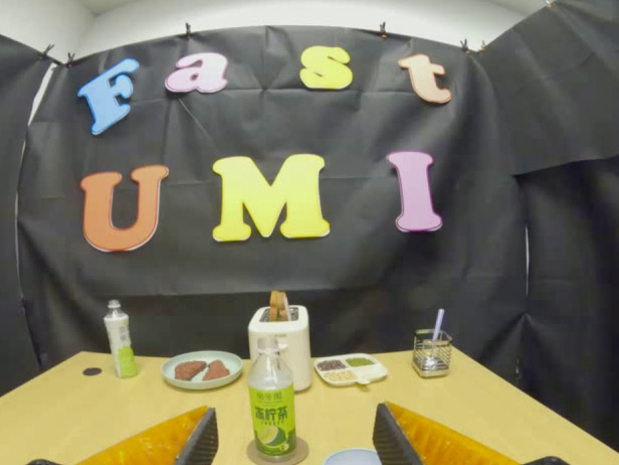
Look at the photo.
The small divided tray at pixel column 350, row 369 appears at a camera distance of 66.6 cm.
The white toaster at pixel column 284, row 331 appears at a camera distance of 59.0 cm.
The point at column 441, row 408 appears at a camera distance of 46.8 cm.
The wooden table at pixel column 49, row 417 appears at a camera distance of 34.6 cm.
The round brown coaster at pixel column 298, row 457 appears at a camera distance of 34.7 cm.
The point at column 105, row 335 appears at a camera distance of 80.0 cm.
